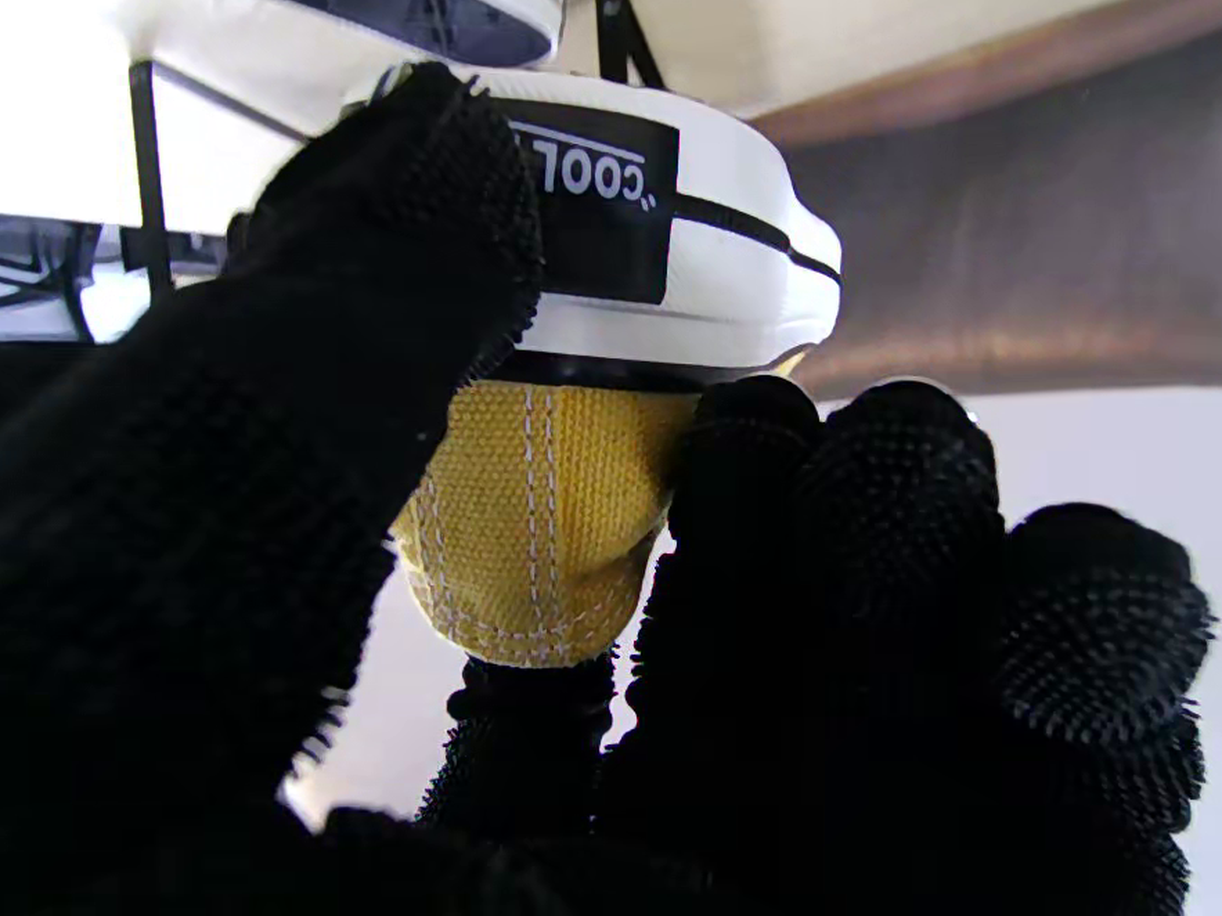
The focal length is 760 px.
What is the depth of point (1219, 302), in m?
0.396
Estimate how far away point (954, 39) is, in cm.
45.5
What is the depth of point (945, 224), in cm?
49.4
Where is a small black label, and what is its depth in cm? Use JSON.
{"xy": [602, 152], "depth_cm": 10.0}
